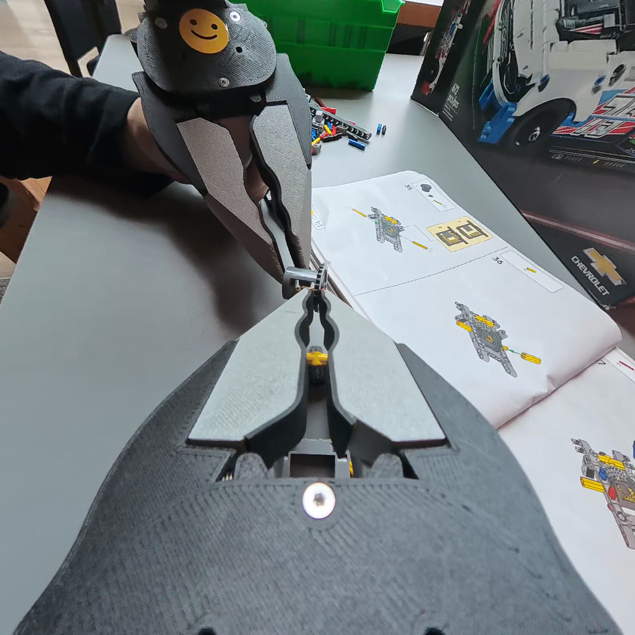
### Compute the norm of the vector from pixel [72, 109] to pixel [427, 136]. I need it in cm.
About 41.2 cm

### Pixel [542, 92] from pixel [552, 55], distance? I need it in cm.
About 2.9 cm

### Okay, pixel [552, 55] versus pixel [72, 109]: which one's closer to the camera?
Pixel [72, 109]

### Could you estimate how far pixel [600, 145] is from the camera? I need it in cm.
About 23.7 cm

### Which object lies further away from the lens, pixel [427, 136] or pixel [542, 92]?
Pixel [427, 136]

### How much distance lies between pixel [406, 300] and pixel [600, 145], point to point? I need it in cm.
About 23.0 cm

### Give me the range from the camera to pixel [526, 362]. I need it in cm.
About 19.0 cm

